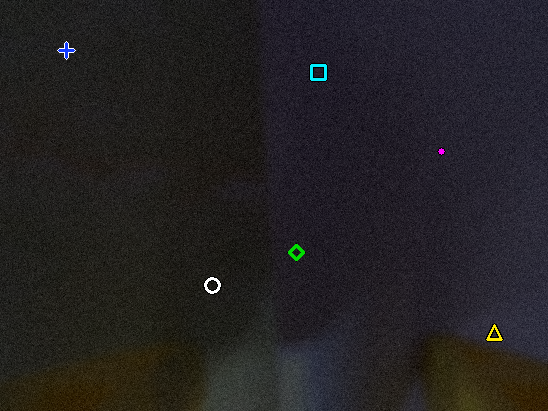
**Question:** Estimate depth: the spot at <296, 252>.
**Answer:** around 85 mm

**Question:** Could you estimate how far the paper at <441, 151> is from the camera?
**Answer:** around 83 mm

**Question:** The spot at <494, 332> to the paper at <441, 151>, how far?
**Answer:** around 52 mm

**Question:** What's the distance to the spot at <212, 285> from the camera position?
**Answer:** around 87 mm

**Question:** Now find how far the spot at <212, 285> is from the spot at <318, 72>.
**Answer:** around 46 mm

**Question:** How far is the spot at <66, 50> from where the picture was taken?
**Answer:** around 68 mm

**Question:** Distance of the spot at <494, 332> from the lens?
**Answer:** around 104 mm

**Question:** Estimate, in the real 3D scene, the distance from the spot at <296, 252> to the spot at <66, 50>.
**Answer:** around 53 mm

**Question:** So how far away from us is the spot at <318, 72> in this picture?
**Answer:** around 74 mm

